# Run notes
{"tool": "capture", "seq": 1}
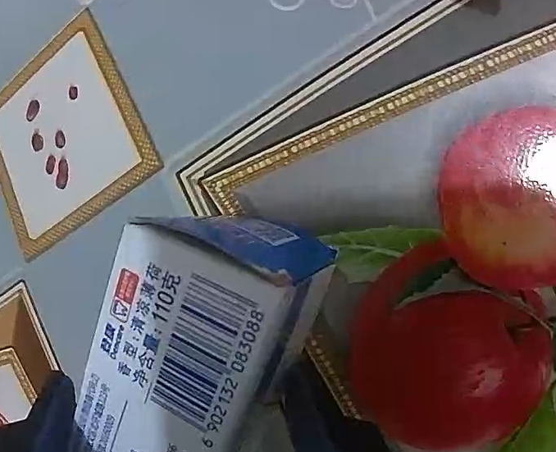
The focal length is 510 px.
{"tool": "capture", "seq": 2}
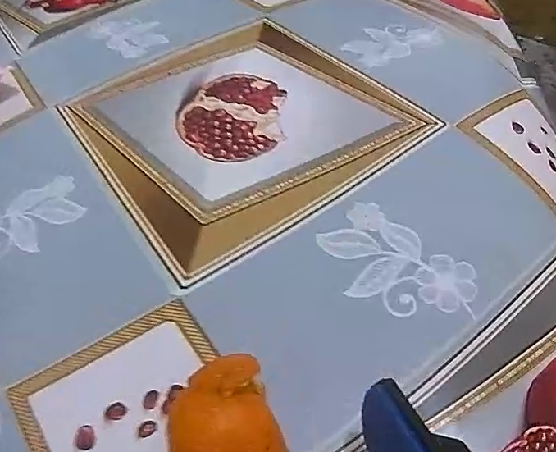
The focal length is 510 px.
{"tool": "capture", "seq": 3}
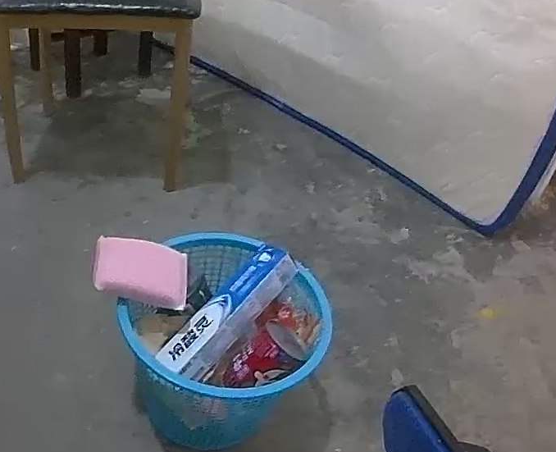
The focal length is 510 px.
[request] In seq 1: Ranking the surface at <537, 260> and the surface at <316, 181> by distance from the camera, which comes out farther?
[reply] The surface at <316, 181>.
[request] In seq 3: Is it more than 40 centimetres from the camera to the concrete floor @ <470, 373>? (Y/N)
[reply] Y.
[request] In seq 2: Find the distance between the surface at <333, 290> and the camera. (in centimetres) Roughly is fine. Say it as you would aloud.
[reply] Seventeen centimetres.
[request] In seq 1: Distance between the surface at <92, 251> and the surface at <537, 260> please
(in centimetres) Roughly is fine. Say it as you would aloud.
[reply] Thirteen centimetres.
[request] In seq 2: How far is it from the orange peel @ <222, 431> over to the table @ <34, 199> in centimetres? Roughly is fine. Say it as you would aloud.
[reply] Thirteen centimetres.
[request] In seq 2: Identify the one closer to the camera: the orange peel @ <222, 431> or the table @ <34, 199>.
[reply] The orange peel.
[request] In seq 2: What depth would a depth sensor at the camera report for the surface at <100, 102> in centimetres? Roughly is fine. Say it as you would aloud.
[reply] Twenty-four centimetres.
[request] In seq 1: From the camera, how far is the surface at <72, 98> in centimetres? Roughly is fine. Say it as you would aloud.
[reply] Sixteen centimetres.
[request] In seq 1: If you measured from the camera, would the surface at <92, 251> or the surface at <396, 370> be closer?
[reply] The surface at <396, 370>.
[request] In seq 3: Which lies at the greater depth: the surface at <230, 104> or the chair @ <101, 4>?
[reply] The surface at <230, 104>.
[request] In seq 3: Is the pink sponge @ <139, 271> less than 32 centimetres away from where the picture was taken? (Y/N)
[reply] N.
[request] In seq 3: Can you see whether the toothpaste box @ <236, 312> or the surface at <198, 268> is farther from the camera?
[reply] The surface at <198, 268>.
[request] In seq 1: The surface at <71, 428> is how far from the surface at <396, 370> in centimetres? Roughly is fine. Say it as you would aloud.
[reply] Eight centimetres.
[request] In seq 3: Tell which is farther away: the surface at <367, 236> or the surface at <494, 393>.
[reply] The surface at <367, 236>.
